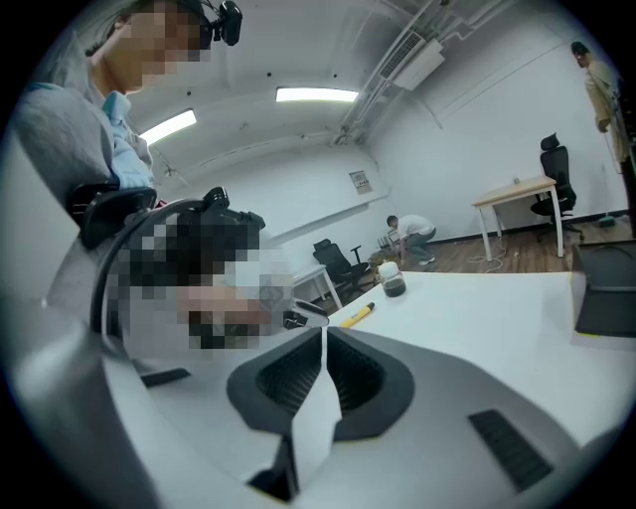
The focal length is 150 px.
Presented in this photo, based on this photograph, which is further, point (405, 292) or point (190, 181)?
point (190, 181)

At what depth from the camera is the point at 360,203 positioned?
302.0cm

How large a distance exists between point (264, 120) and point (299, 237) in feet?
6.70

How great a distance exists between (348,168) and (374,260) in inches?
80.62

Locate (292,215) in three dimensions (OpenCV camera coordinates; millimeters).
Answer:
(-532, -663, 2589)

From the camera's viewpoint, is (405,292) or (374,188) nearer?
(405,292)

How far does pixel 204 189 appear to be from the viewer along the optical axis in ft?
6.82

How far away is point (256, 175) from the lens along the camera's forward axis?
2405 mm

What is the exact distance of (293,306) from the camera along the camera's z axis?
0.33 metres

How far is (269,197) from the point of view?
246.9cm

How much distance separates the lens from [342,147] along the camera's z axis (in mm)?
3016

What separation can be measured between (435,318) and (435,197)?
3.01m

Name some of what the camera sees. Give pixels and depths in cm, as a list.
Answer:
- utility knife (358,314): 42.7 cm

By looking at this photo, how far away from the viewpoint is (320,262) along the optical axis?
243.4cm

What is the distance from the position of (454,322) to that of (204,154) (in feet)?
10.18

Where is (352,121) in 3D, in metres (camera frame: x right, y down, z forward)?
(0.573, -2.556, 2.371)

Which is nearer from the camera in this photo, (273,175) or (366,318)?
(366,318)

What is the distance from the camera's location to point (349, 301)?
2148 millimetres
